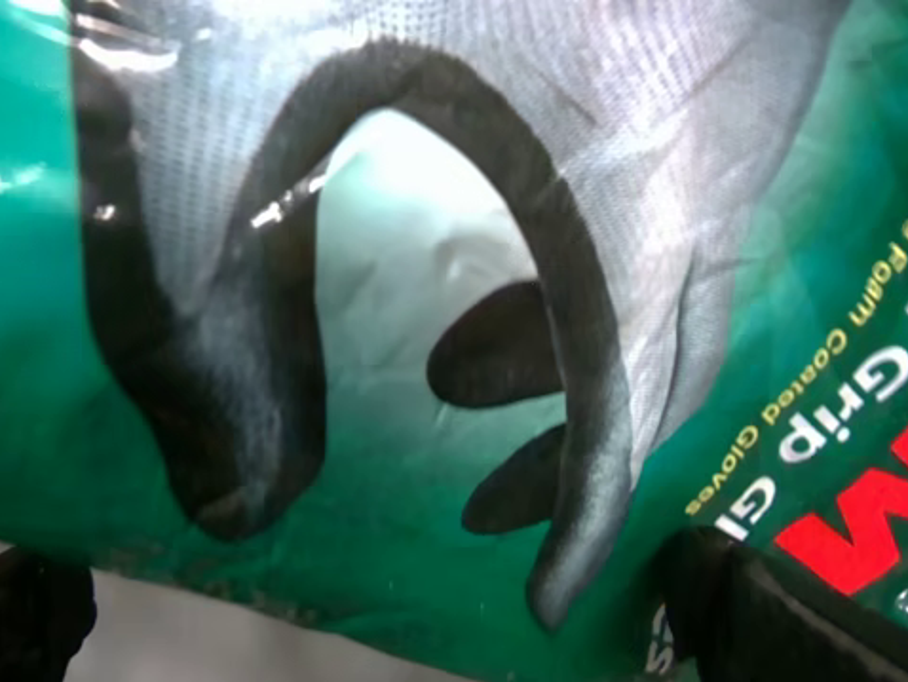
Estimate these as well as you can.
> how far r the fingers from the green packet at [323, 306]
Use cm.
5.4
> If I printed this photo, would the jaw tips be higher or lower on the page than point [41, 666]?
higher
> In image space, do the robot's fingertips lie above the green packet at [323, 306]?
no
